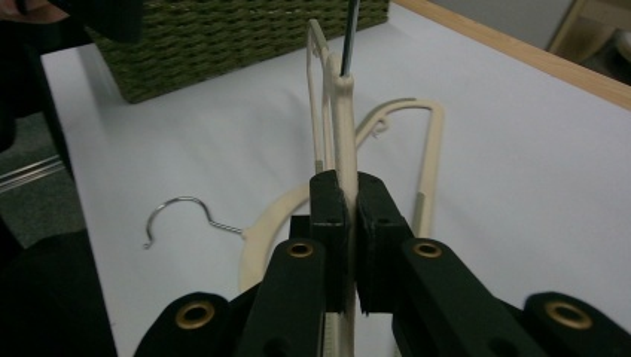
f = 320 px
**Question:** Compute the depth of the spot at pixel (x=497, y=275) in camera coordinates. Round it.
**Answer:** Roughly 22 cm

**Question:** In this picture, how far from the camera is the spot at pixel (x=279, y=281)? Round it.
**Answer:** Roughly 6 cm

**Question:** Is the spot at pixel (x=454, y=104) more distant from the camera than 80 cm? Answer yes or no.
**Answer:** No

